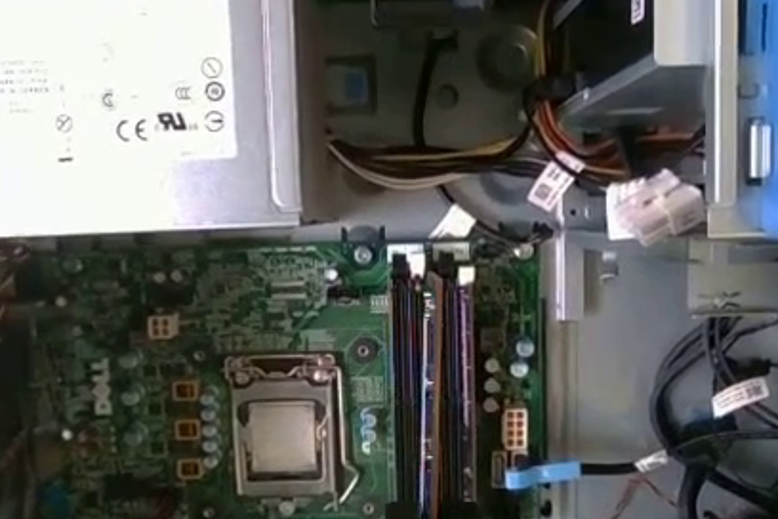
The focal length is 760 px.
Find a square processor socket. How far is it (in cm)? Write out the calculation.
Position in the image: (286, 399)
Edges: (282, 356), (288, 497)
Size in pixels = √((288 - 282)² + (497 - 356)²) = 141 px
True size ≈ 6.5 cm
Depth = focal length × true size / size in pixels = 760 × 6.5 / 141 = 35.0 cm
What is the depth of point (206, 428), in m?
0.340
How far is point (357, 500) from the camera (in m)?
0.352
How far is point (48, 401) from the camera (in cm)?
34.8
